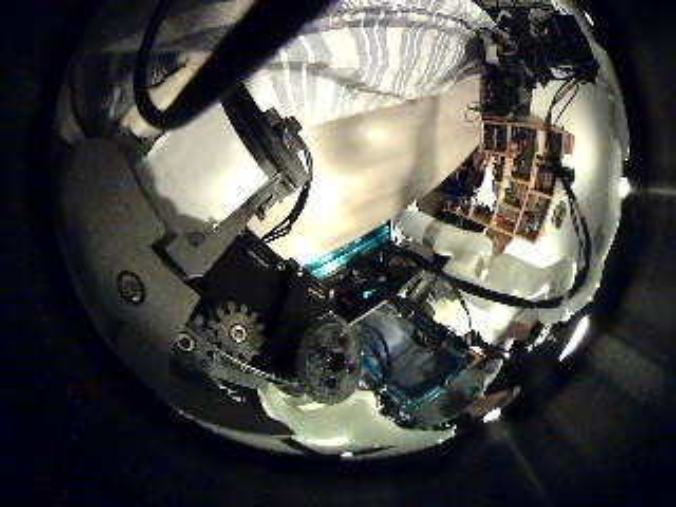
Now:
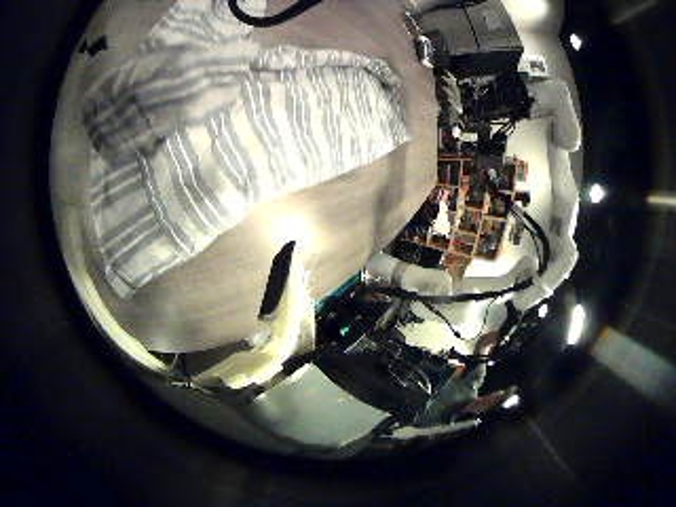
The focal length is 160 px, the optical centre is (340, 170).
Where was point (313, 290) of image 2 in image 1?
[328, 240]
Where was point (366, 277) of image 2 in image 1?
[397, 236]
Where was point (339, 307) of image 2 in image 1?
[364, 266]
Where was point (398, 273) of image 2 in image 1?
[431, 233]
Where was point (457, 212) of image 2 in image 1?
[502, 182]
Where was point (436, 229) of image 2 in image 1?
[480, 198]
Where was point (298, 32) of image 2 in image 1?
out of view
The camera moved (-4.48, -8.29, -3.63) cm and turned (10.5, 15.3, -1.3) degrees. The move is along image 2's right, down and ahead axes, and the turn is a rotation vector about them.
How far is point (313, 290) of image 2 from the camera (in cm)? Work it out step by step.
In image 1: (328, 240)
Lens distortion: too large to triangulate
Estimated depth: about 29.7 cm
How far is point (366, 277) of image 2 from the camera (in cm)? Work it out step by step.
In image 1: (397, 236)
Lens distortion: too large to triangulate
Estimated depth: about 57.0 cm
